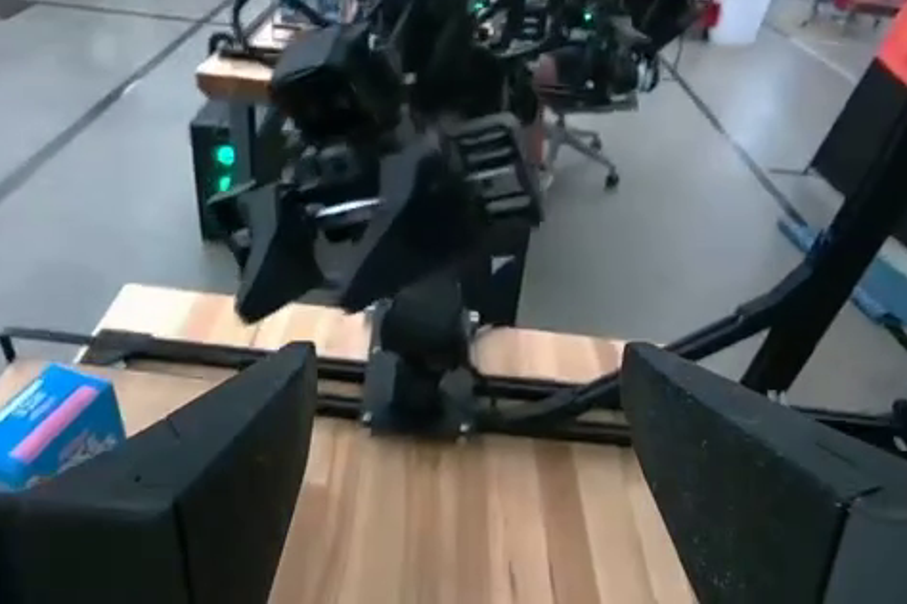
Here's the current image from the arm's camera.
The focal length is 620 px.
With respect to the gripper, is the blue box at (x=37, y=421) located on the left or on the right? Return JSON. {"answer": "left"}
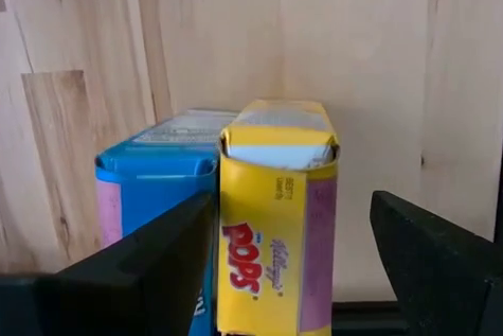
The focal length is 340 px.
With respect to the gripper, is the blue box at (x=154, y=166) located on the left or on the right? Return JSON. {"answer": "left"}
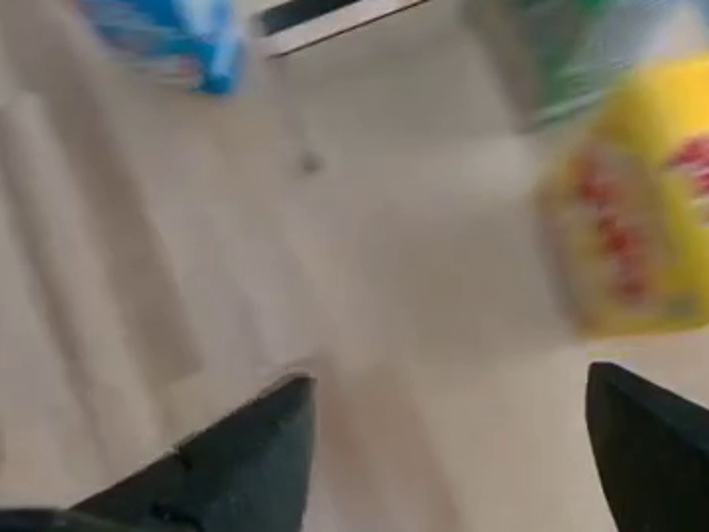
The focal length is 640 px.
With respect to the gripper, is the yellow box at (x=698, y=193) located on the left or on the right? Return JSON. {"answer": "right"}
